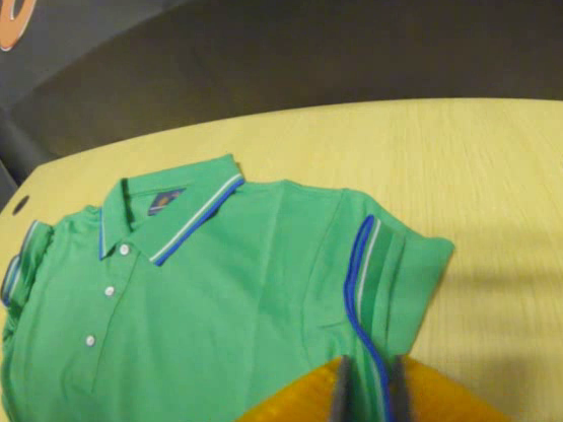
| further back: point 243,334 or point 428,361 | point 243,334 |
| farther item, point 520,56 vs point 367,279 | point 520,56 |
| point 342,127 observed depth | 295 millimetres |
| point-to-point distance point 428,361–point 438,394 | 42 millimetres |
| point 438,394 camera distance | 89 millimetres |
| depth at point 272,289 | 187 millimetres |
